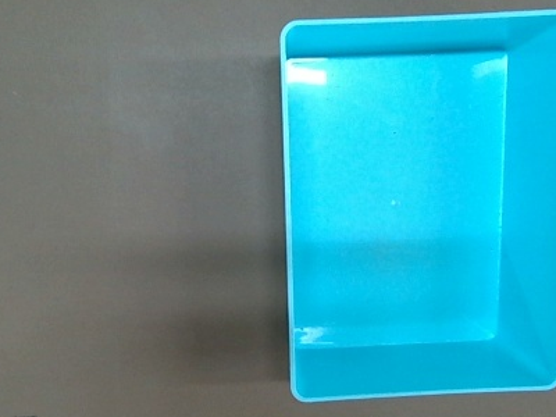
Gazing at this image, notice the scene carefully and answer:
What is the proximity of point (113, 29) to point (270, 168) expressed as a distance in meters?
0.203

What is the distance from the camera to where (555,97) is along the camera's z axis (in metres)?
0.485

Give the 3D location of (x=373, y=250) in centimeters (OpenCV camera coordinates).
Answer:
(9.7, 4.4, 56.2)

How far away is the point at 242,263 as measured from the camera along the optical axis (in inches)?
21.70

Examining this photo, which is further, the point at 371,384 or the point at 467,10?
the point at 467,10

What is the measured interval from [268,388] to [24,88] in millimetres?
396

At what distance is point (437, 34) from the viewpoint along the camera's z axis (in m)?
0.481

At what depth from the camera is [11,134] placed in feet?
1.704

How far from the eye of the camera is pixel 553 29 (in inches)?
18.84

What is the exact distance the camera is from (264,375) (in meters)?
0.565

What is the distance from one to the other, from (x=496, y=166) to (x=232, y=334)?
320mm

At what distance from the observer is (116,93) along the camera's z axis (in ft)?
1.721

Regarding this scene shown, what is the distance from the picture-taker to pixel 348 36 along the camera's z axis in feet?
1.548

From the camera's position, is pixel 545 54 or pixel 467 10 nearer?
pixel 545 54

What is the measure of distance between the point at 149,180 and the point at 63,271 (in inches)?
5.16

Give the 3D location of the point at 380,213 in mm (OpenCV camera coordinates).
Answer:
(103, 6, 558)

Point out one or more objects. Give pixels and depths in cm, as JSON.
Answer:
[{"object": "blue box", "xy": [541, 198], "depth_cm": 50.6}]
